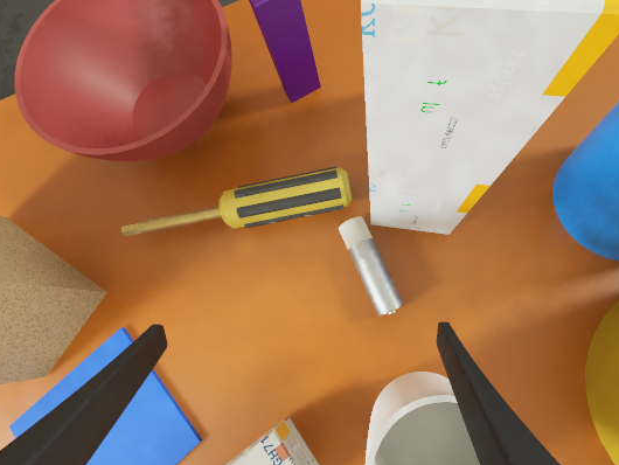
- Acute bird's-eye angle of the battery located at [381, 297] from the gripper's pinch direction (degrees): 67°
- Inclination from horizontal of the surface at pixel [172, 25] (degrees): 57°
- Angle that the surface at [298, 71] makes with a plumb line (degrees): 0°
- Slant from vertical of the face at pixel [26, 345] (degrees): 0°
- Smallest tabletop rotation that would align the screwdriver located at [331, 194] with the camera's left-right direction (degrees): 8°
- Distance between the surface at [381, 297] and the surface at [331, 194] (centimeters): 5.6 centimetres
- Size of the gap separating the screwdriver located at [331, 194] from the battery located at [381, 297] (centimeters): 0.8 centimetres
